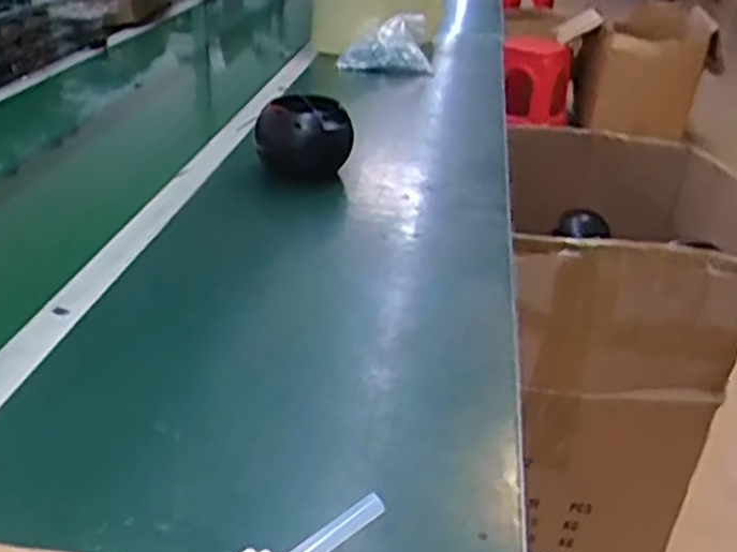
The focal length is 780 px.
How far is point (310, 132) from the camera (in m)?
1.01
